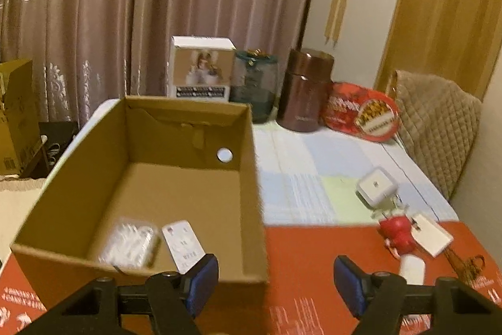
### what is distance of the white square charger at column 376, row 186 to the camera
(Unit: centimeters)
51.4 centimeters

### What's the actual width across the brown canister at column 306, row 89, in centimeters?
11.2 centimeters

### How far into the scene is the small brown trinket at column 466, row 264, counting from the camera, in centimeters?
41.1 centimeters

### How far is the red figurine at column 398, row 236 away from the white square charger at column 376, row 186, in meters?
0.115 meters

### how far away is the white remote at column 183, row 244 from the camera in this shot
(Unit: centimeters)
36.0 centimeters

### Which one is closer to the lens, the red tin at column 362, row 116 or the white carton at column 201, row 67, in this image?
the white carton

